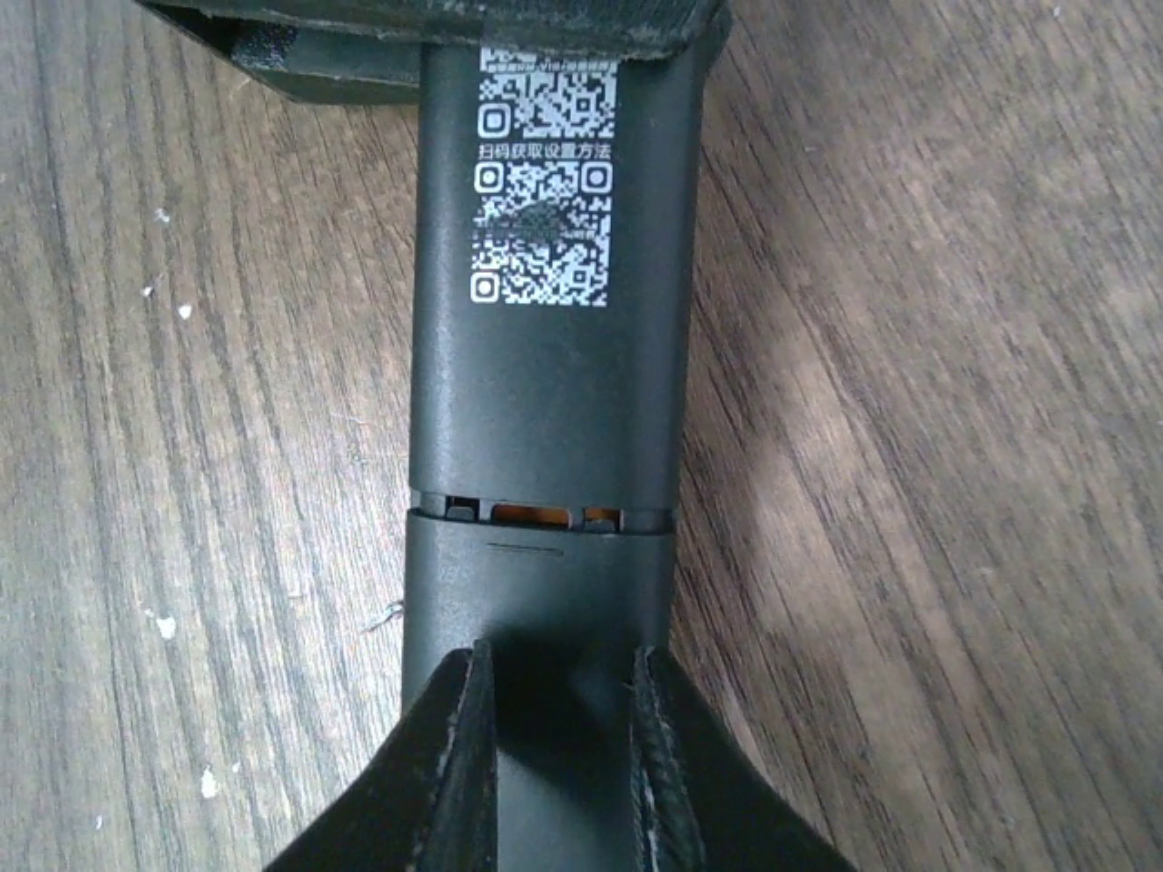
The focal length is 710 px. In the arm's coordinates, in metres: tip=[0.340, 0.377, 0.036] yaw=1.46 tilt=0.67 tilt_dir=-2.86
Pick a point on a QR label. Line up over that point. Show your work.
QR label: at (542, 173)
Spot straight below the gripper: (589, 691)
Error right in the picture ≈ -0.003 m
Error up in the picture ≈ 0.068 m
Picture right, in the arm's axes = (cos(yaw), sin(yaw)) = (cos(1.46), sin(1.46)) = (0.111, 0.994)
Picture up, in the arm's axes = (-sin(yaw), cos(yaw)) = (-0.994, 0.111)
Move = error right × picture right + error up × picture up = -0.003 × (0.111, 0.994) + 0.068 × (-0.994, 0.111) = (-0.068, 0.005) m
New position = tip + move = (0.340, 0.377) + (-0.068, 0.005) = (0.272, 0.382) m
Distance to move = √((-0.068)² + 0.005²) = 0.068 m
Already lined up (within 0.02 m)? 0.068 ≥ 0.02, so no
